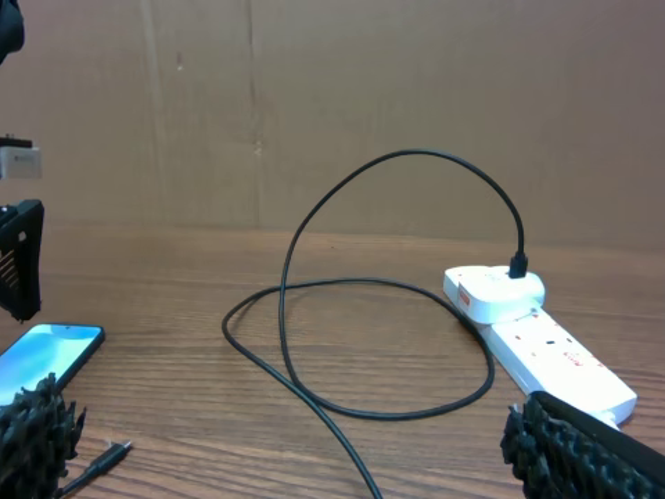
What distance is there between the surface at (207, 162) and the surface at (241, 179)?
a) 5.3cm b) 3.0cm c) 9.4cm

a

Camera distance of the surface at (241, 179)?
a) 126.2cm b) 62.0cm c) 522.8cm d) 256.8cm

b

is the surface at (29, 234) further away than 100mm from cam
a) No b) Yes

b

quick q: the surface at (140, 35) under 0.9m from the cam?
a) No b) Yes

b

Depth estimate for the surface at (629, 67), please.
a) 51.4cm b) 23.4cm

a

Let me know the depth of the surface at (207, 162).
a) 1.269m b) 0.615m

b

